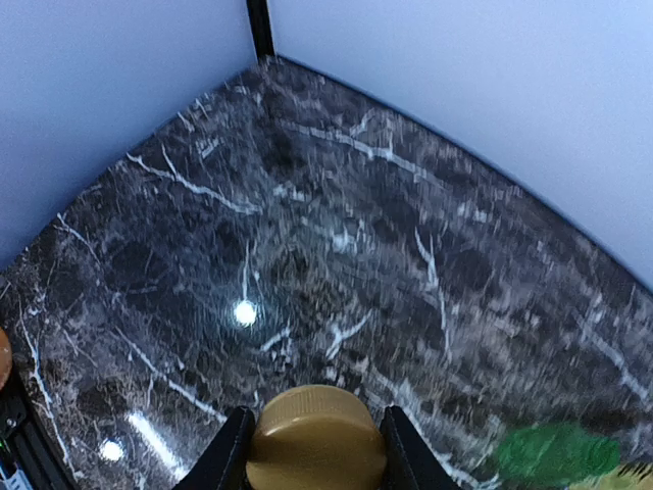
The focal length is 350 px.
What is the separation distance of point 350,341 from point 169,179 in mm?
373

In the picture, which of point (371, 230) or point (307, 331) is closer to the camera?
point (307, 331)

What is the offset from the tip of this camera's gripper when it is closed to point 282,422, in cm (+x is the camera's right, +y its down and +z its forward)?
(-0.9, -0.9, -1.7)

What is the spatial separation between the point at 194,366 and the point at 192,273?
123 mm

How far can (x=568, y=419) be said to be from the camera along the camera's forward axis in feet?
1.028

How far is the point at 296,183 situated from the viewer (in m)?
0.502

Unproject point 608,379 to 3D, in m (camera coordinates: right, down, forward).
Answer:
(0.389, 0.178, 0.330)

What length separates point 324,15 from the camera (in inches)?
20.09

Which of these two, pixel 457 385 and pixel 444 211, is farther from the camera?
pixel 444 211

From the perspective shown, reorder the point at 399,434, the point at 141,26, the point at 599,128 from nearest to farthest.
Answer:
the point at 399,434 < the point at 599,128 < the point at 141,26

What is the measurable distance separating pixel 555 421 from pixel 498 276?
0.667 ft

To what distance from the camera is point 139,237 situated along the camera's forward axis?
465mm

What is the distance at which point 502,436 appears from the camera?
1.034 feet

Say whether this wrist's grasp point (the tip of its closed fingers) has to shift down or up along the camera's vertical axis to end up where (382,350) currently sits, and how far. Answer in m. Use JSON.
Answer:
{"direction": "down", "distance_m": 0.066}

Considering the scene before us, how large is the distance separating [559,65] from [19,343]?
0.822 metres

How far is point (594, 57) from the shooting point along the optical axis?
267 millimetres

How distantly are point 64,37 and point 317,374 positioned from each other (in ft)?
1.906

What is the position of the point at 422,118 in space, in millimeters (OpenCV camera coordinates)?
(174, -208, 530)

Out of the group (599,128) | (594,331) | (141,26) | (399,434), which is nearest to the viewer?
(399,434)

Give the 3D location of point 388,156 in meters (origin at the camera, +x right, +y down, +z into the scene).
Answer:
(0.110, -0.138, 0.523)

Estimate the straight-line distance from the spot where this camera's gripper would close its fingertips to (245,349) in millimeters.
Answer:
307

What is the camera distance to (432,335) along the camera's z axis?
38.2 cm

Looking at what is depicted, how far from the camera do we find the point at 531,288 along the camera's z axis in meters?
0.404

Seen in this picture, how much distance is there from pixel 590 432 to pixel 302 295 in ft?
1.358

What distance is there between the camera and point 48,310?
1.334 ft

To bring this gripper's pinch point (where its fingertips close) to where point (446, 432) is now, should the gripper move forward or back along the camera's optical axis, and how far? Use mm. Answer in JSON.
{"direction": "forward", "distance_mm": 231}

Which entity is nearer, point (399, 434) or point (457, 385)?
point (399, 434)
